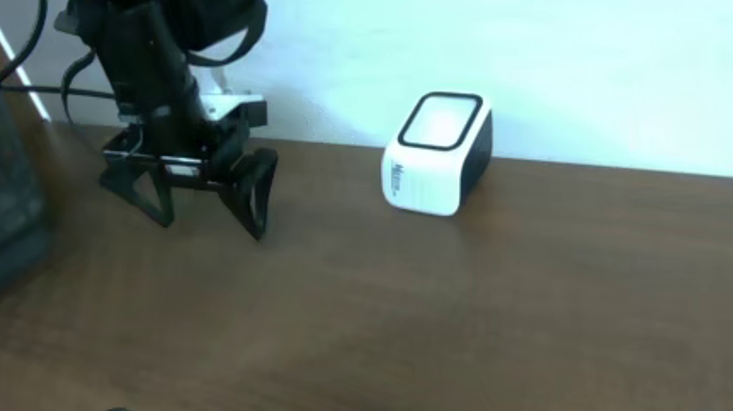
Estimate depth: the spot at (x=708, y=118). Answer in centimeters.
About 52.7 centimeters.

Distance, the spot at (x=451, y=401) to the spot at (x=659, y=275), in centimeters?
Estimated: 21.2 centimeters.

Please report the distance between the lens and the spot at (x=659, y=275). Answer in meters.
It's about 0.437 meters away.

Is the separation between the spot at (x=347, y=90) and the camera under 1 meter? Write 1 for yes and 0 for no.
1

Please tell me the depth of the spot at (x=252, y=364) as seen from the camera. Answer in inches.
Close to 16.9 inches.

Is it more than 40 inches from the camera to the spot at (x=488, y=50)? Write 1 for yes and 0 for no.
0

